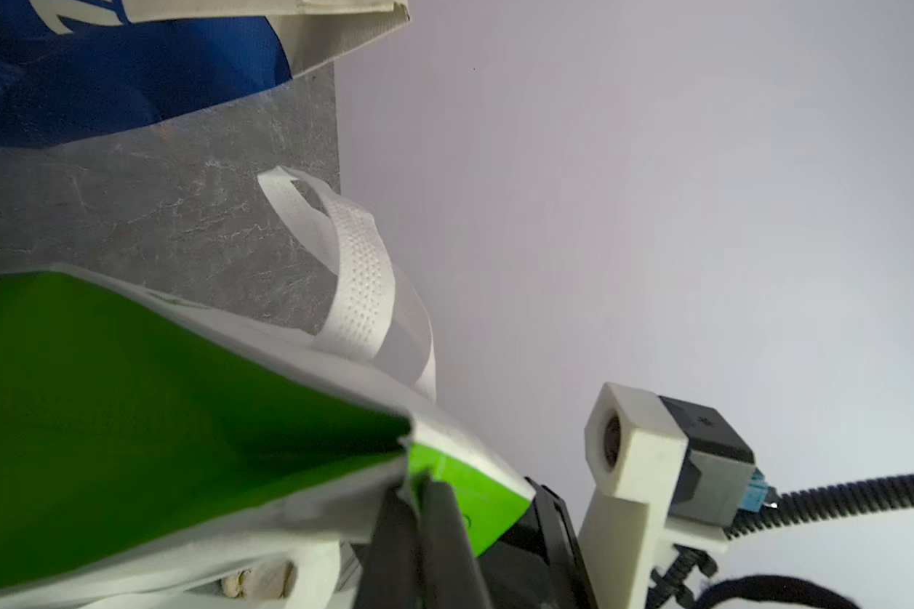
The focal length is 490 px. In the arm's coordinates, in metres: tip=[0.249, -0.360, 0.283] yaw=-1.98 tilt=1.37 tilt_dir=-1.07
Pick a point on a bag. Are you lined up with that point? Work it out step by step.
Bag: at (46, 10)
Going straight down, the gripper lands at: (349, 511)
Gap right in the picture ≈ -0.031 m
Gap up in the picture ≈ 0.129 m
Picture right, in the arm's axes = (cos(yaw), sin(yaw)) = (cos(-1.98), sin(-1.98)) = (-0.398, -0.917)
Picture up, in the arm's axes = (-sin(yaw), cos(yaw)) = (0.917, -0.398)
Move = gap right * picture right + gap up * picture up = -0.031 * (-0.398, -0.917) + 0.129 * (0.917, -0.398) = (0.131, -0.023) m
Target = tip + move = (0.249, -0.360) + (0.131, -0.023) = (0.380, -0.383) m
Length of the move = sqrt(0.131^2 + (-0.023)^2) = 0.133 m
Lined up (within 0.02 m)? 0.133 >= 0.02, so no
